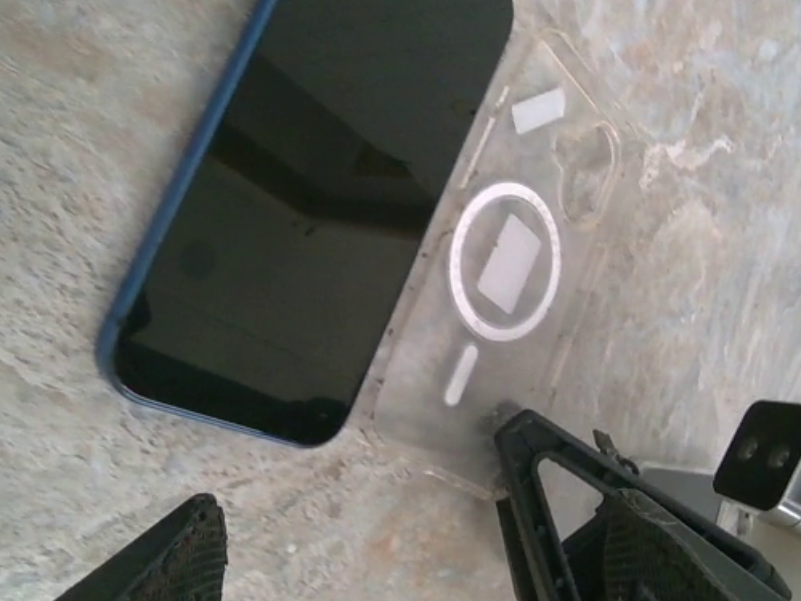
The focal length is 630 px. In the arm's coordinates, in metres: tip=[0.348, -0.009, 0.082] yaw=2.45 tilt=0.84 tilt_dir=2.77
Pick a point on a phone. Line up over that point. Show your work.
Phone: pixel (251, 314)
Where the gripper would land: (194, 408)
Gap right in the image ≈ 0.015 m
Gap up in the image ≈ 0.019 m
Image right, in the arm's axes = (cos(yaw), sin(yaw)) = (cos(2.45), sin(2.45)) = (-0.770, 0.638)
Image up, in the arm's axes = (-sin(yaw), cos(yaw)) = (-0.638, -0.770)
Move = gap right · image right + gap up · image up = 0.015 · (-0.770, 0.638) + 0.019 · (-0.638, -0.770) = (-0.024, -0.005) m
Target = tip + move = (0.348, -0.009) + (-0.024, -0.005) = (0.324, -0.014) m
Distance to move = √((-0.024)² + (-0.005)²) = 0.025 m
Lined up before the move (within 0.02 m)? 0.025 ≥ 0.02, so no
